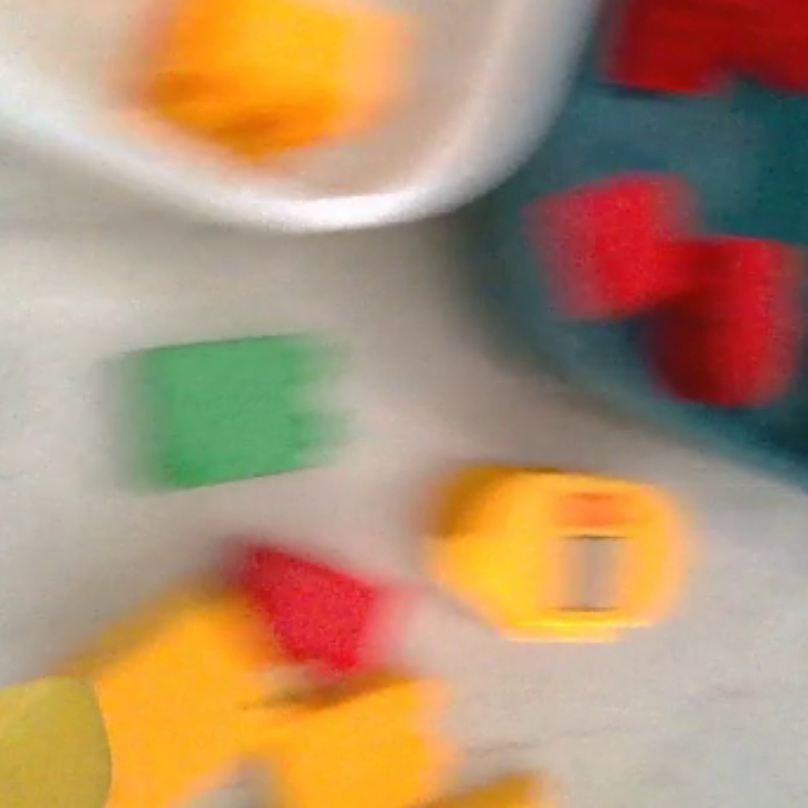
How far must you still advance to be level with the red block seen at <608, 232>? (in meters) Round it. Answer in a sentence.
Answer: Ignoring sideways offset, the red block seen at <608, 232> is ahead of the fingertips along the gripper's axis by 0.16 meters.
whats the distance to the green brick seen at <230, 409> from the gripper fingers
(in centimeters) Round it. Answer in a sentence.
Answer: From the end effector fingertips to the green brick seen at <230, 409> it is 13 centimeters.
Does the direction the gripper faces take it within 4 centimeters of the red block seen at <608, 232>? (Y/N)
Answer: Y
